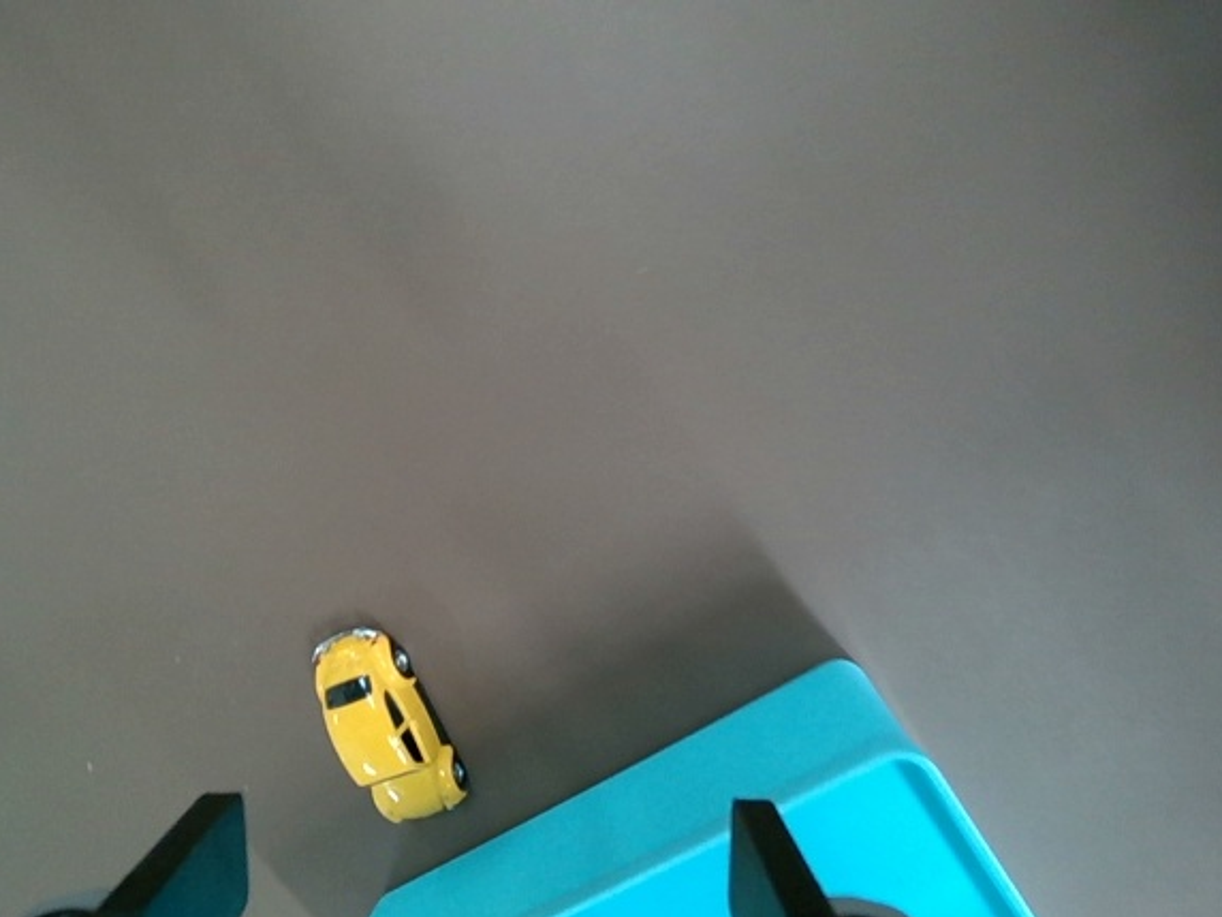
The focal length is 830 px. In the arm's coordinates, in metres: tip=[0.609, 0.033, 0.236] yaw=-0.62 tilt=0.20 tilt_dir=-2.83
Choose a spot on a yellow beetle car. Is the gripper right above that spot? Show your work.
Yellow beetle car: at (389, 742)
Where the gripper would land: (581, 506)
Error right in the picture ≈ -0.092 m
Error up in the picture ≈ -0.114 m
Picture right, in the arm's axes = (cos(yaw), sin(yaw)) = (cos(-0.62), sin(-0.62)) = (0.814, -0.581)
Picture up, in the arm's axes = (-sin(yaw), cos(yaw)) = (0.581, 0.814)
Move = error right · picture right + error up · picture up = -0.092 · (0.814, -0.581) + (-0.114) · (0.581, 0.814) = (-0.141, -0.039) m
Target = tip + move = (0.609, 0.033) + (-0.141, -0.039) = (0.468, -0.006) m
Distance to move = √((-0.141)² + (-0.039)²) = 0.146 m
Lined up (within 0.02 m)? 0.146 ≥ 0.02, so no
